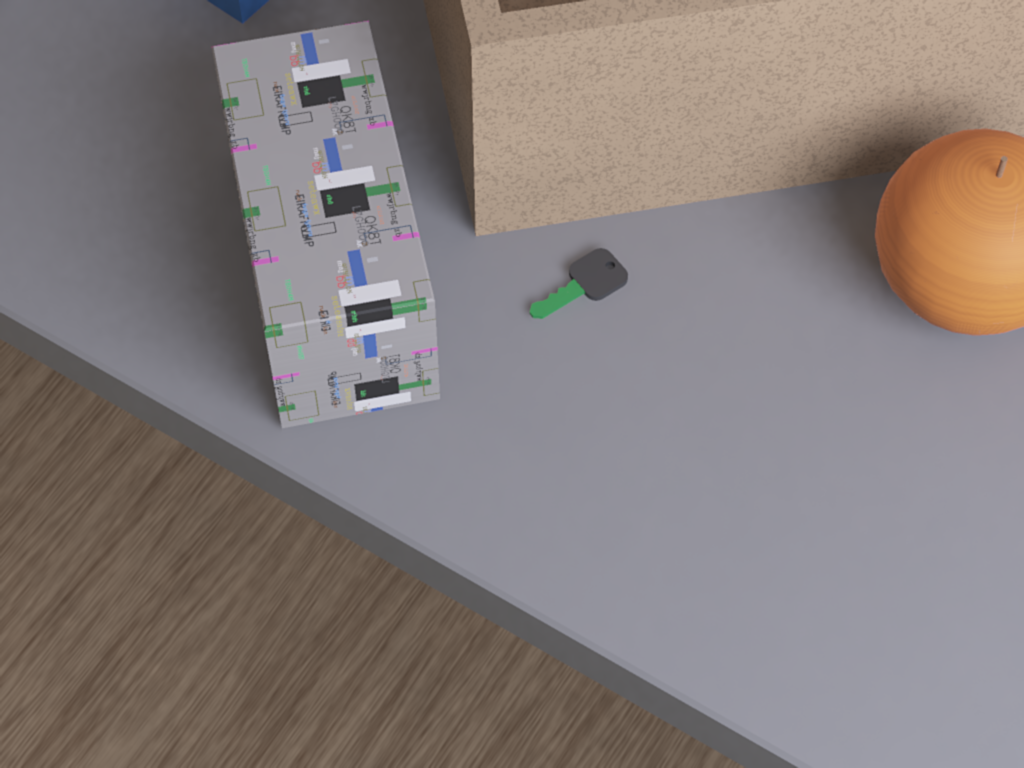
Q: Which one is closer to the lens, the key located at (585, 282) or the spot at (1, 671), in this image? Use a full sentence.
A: Of the spot at (1, 671) and the key located at (585, 282), the one nearer the lens is the key located at (585, 282).
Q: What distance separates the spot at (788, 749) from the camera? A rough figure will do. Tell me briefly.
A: From the lens, the spot at (788, 749) is about 30in away.
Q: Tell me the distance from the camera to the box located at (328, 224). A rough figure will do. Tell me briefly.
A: The box located at (328, 224) sits 31in from the camera.
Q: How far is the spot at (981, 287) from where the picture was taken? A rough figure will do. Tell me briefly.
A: The camera depth at the spot at (981, 287) is 32in.
